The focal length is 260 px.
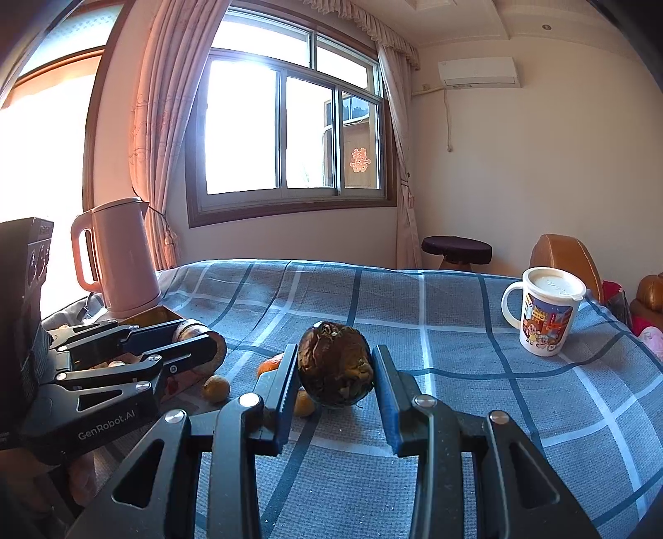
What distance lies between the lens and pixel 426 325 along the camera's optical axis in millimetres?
347

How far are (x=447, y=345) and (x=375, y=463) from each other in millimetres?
192

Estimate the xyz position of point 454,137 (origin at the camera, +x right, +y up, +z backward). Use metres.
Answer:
(1.142, 1.411, -1.925)

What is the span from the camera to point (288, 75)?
1257mm

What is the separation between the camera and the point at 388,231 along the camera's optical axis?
2293mm

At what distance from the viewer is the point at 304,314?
38.1 centimetres

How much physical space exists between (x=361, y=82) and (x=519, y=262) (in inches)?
87.27

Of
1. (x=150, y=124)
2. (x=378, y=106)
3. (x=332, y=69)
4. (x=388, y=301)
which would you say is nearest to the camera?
(x=388, y=301)

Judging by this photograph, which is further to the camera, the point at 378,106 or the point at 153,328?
the point at 378,106

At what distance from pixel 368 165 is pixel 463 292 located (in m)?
2.08

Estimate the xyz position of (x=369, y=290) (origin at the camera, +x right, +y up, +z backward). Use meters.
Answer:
(0.056, -0.007, -0.397)

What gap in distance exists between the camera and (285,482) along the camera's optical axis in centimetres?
13.9

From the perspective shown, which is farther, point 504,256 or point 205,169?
point 504,256

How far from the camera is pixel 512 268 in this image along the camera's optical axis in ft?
6.24

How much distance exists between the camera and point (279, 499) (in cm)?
12.5

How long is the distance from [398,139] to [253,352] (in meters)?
2.29

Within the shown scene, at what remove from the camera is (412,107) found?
81.91 inches
